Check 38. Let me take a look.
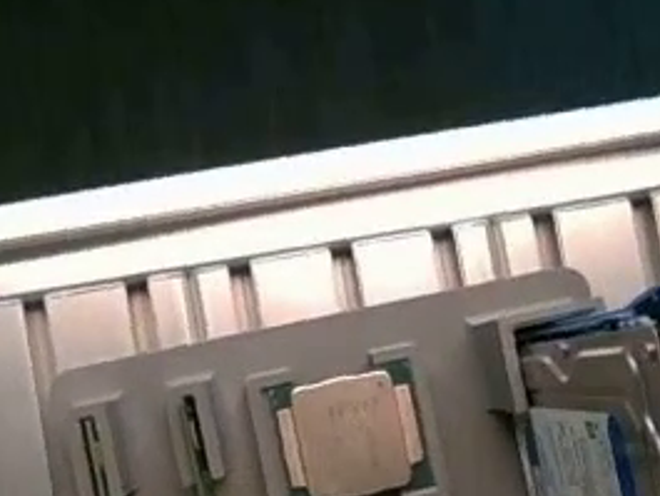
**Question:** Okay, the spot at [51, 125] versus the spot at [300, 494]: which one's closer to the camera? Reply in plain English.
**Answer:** The spot at [300, 494] sits closer.

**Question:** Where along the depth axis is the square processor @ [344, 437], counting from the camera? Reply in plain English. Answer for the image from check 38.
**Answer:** Roughly 35.1 centimeters.

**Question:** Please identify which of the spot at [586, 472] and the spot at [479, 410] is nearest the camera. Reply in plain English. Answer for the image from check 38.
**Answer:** the spot at [586, 472]

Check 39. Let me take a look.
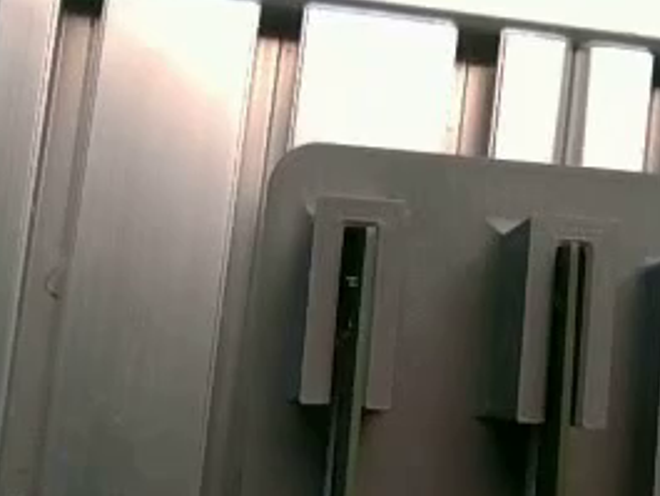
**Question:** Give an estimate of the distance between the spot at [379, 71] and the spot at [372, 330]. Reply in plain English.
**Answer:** Roughly 6.2 centimeters.

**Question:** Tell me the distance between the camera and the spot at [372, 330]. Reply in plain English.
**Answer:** Close to 16.5 centimeters.

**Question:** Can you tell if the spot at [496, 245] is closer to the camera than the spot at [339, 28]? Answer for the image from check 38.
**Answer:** yes

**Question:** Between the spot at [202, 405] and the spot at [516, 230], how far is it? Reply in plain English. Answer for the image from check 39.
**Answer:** Straight line: 6.9 centimeters.

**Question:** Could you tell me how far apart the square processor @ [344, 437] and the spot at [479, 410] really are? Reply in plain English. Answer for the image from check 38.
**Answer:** My estimate is 5.5 centimeters.

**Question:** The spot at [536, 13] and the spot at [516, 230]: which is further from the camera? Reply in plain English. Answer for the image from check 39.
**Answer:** The spot at [536, 13] is further.

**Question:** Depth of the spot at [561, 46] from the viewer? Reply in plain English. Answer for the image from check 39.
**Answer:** 20.6 centimeters.

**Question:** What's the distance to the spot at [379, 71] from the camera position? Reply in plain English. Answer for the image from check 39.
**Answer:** Somewhere near 20.3 centimeters.

